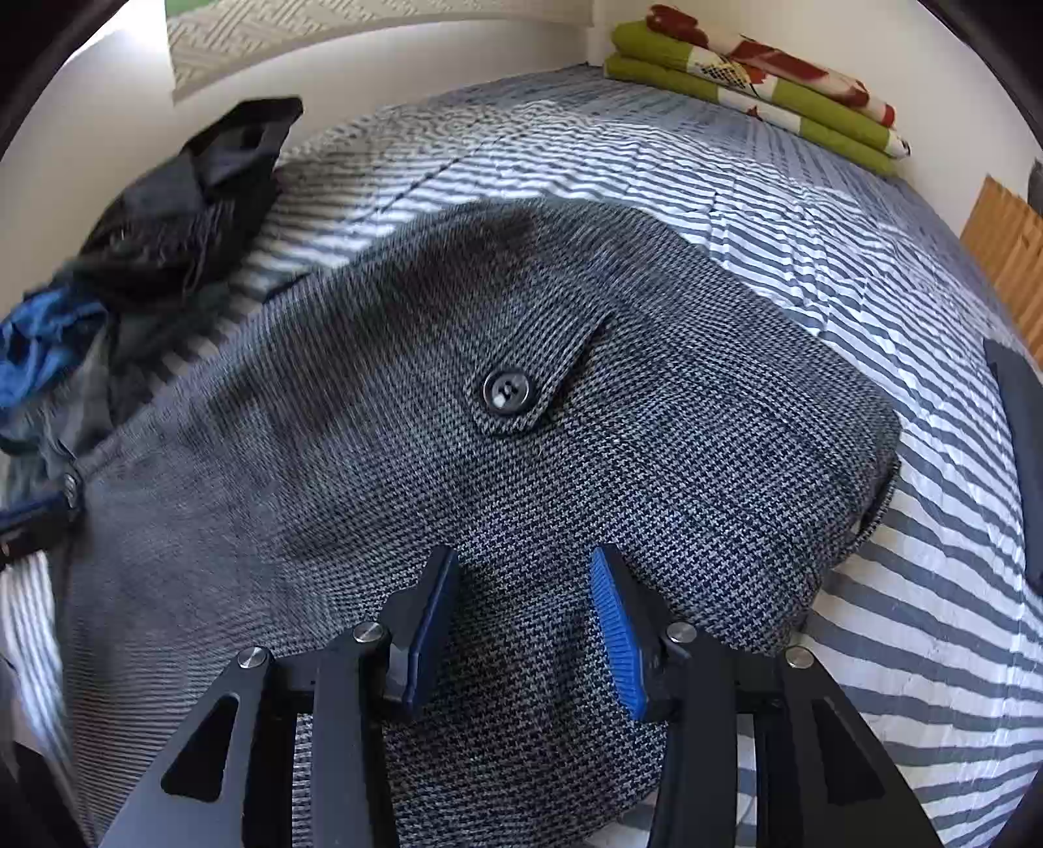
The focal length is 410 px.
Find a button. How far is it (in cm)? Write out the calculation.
Position in the image: (508, 393)
Opposite edges: (483, 393), (534, 393)
Size in pixels = 534 - 483 = 51 px
Actual size ≈ 1.7 cm
Distance from the camera = focal length · actual size / size in pixels = 410 · 1.7 / 51 = 13.7 cm
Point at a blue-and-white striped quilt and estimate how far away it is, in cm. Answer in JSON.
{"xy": [776, 225], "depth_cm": 24.6}
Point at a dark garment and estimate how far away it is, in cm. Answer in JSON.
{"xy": [682, 425], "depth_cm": 12.3}
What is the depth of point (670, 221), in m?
0.236
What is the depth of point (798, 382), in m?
0.113
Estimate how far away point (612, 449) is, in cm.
12.7
